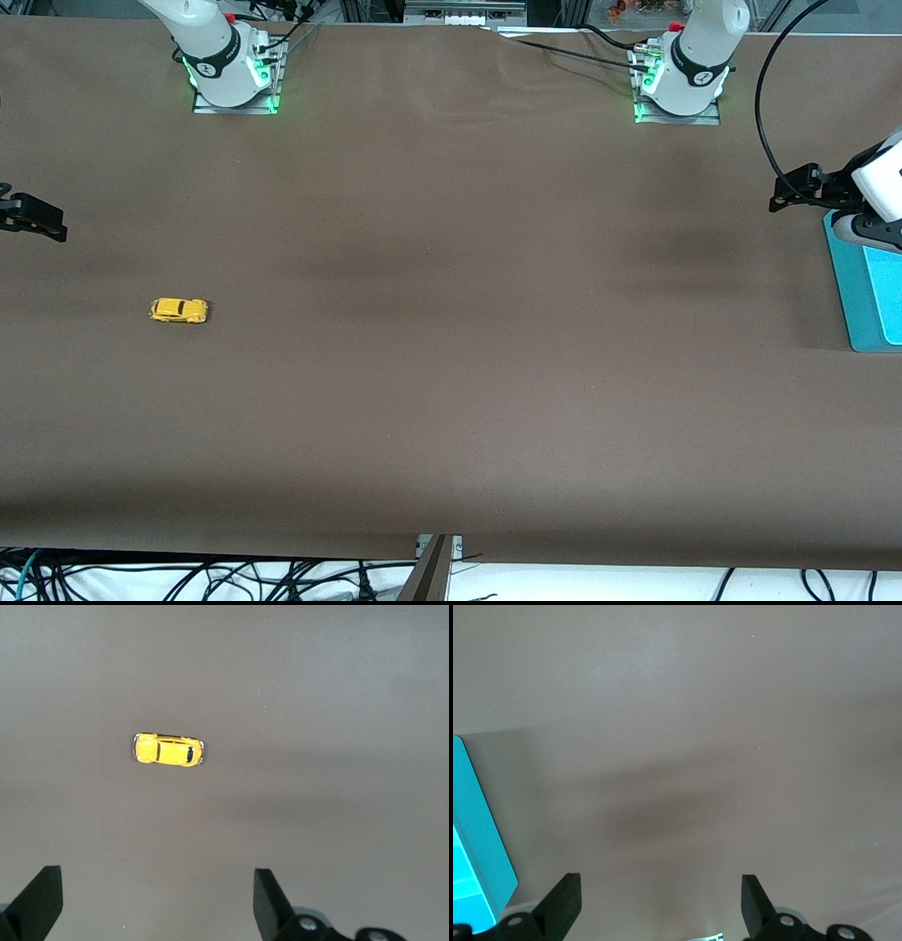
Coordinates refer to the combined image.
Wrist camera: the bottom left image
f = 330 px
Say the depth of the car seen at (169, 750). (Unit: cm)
50.4 cm or so.

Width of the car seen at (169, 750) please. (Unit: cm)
About 4.5 cm across.

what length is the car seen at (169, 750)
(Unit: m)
My estimate is 0.111 m.

